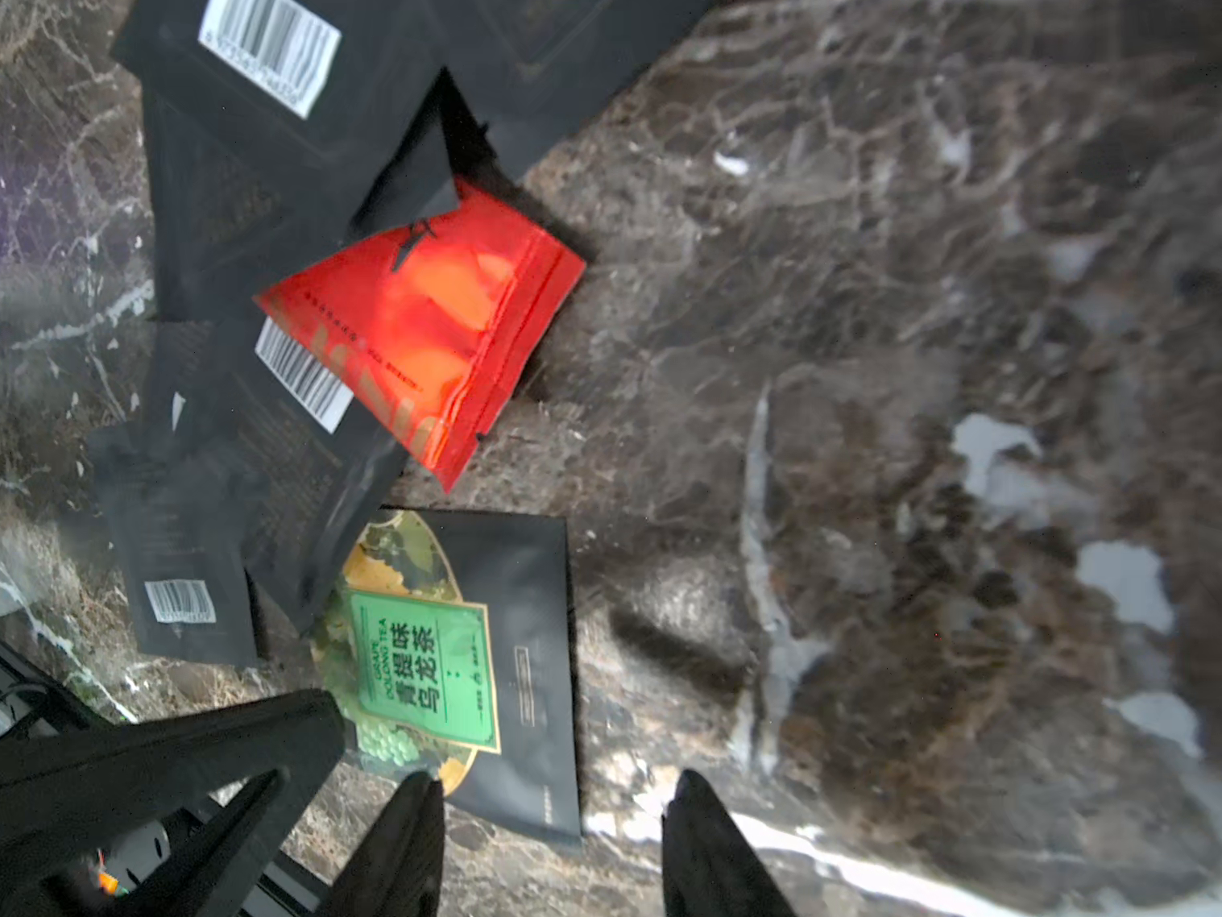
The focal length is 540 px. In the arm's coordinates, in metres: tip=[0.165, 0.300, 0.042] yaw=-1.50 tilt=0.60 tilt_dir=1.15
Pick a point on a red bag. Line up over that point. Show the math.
Red bag: at (421, 315)
Spot straight below the gripper: (620, 698)
Offset right in the image ≈ -0.041 m
Offset up in the image ≈ 0.078 m
Image right, in the arm's axes = (cos(yaw), sin(yaw)) = (cos(-1.50), sin(-1.50)) = (0.071, -0.997)
Image up, in the arm's axes = (-sin(yaw), cos(yaw)) = (0.997, 0.071)
Move = offset right · image right + offset up · image up = -0.041 · (0.071, -0.997) + 0.078 · (0.997, 0.071) = (0.075, 0.046) m
New position = tip + move = (0.165, 0.300) + (0.075, 0.046) = (0.240, 0.346) m
Length of the move = √(0.075² + 0.046²) = 0.088 m
Lined up before the move (within 0.02 m)? 0.088 ≥ 0.02, so no
